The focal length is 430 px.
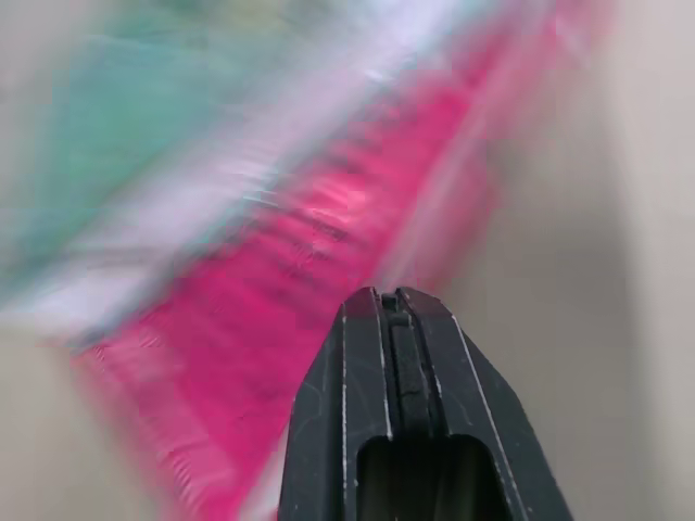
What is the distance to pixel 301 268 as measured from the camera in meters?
0.121

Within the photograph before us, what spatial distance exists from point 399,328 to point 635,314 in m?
0.070

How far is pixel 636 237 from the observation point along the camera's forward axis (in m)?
0.108

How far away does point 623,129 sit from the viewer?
11.8 centimetres

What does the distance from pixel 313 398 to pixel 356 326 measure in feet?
0.048

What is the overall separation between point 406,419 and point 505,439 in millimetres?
13

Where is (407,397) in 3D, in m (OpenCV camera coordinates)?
(0.010, 0.020, 0.062)

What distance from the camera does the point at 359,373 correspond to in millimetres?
63

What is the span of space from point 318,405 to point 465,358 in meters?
0.023

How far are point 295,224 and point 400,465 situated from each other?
0.081 meters

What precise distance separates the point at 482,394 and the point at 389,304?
0.027 meters

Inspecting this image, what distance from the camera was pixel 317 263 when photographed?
4.72 inches

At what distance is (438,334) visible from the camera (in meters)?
0.069

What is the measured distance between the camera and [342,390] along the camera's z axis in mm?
62

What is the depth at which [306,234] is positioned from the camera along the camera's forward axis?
0.406 feet

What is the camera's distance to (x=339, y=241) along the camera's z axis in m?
0.119

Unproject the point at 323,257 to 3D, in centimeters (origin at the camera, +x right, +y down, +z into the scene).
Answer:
(-0.5, 0.0, 12.0)

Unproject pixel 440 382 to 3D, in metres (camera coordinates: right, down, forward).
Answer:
(0.015, 0.018, 0.062)
